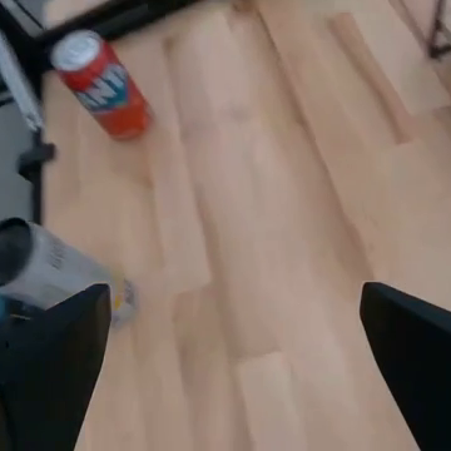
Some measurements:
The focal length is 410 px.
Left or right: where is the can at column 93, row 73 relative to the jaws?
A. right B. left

B. left

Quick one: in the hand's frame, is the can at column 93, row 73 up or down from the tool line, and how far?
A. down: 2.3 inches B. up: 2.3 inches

B. up: 2.3 inches

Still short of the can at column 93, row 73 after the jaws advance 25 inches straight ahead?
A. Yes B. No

B. No

